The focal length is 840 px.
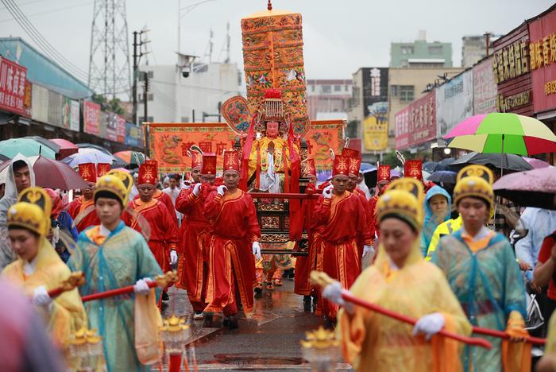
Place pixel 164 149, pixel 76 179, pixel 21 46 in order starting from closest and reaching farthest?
pixel 76 179
pixel 164 149
pixel 21 46

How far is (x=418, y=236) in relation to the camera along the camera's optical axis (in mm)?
4828

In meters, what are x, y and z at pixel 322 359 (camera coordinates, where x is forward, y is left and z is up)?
(4.53, -0.24, -0.93)

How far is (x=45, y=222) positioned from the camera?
535 cm

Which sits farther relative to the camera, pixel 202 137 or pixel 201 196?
pixel 202 137

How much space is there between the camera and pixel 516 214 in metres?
8.54

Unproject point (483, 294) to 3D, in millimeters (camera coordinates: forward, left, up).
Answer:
(5434, -1320, -697)

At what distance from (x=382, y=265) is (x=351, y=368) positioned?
143 inches

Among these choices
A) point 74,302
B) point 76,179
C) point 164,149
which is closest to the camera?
point 74,302

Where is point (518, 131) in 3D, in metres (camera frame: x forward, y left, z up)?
(8.92, -2.54, 0.57)

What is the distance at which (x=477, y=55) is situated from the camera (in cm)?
5631

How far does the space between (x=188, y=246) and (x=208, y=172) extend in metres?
1.29

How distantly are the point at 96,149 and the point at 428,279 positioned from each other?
44.6 ft

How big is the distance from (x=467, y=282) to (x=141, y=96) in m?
61.5

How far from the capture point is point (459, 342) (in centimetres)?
476

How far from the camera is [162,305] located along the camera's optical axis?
12680 millimetres

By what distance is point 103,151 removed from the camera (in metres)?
18.9

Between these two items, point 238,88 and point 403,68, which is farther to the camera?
point 238,88

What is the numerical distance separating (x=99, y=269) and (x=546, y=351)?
11.1 feet

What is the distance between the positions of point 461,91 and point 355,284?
21.7 meters

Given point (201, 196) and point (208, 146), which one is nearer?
point (201, 196)

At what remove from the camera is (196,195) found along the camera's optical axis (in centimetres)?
1104

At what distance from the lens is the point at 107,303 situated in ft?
19.8
